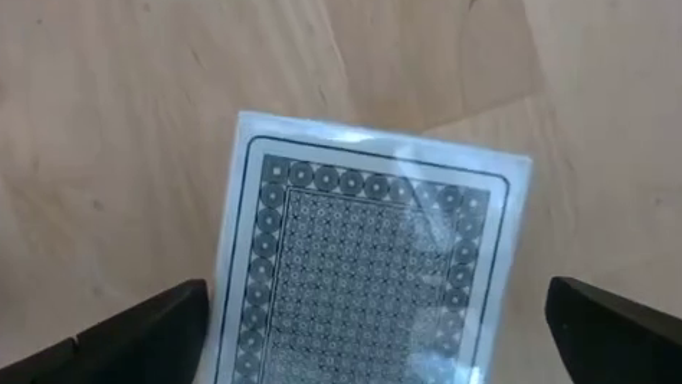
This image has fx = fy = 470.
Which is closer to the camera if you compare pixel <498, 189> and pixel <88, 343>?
pixel <88, 343>
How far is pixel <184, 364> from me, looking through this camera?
approx. 9.0 centimetres
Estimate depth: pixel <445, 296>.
approx. 10.5 centimetres
